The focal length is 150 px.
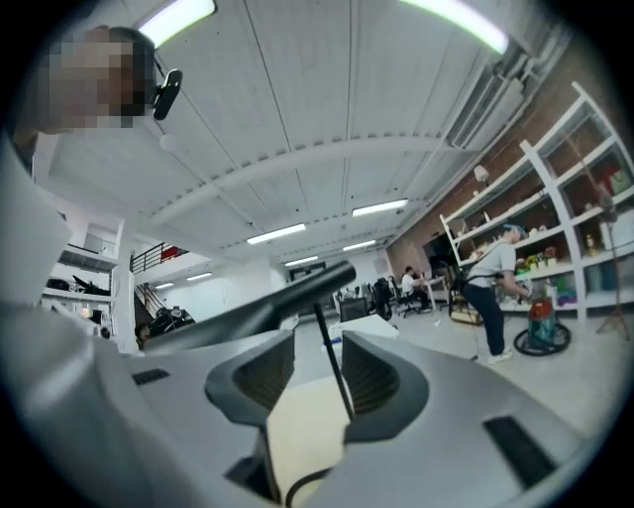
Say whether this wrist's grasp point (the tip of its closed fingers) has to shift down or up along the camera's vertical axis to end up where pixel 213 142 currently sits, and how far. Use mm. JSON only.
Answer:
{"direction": "up", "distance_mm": 1305}

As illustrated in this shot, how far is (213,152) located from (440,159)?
3572 millimetres

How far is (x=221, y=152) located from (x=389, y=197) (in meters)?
3.382

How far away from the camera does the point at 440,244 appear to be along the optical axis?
9.444 feet

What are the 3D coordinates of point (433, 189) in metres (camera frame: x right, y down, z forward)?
(2.854, -1.724, 3.024)

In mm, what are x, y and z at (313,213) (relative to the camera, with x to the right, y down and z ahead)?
(-142, -985, 3278)

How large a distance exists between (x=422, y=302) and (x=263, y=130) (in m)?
4.615

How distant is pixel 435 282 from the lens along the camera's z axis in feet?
10.523

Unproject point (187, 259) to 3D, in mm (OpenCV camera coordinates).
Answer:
(-4039, 58, 3685)

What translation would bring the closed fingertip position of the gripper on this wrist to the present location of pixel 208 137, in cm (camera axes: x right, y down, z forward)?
(-116.6, -131.9, 99.0)

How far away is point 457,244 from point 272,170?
3473 mm

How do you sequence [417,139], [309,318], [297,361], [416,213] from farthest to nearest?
[309,318] > [416,213] > [297,361] > [417,139]

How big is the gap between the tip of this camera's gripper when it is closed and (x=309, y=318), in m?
5.685

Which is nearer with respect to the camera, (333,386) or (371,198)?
(333,386)

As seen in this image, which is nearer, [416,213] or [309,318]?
[416,213]

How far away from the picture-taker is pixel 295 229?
2.798m

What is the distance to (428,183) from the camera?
274.6cm

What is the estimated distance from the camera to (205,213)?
223.2cm

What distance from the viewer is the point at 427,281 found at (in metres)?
3.310

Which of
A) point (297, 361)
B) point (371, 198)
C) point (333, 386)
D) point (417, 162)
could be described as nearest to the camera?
point (333, 386)

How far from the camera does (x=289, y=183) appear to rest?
2179mm

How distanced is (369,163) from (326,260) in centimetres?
346.9

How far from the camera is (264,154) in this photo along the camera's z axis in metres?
1.562

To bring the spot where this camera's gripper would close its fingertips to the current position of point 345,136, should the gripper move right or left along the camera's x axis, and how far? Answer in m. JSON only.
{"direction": "right", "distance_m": 0.323}

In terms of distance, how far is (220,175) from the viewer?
1632 millimetres

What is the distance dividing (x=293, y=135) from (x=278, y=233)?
1737 millimetres

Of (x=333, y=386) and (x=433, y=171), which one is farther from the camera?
(x=433, y=171)
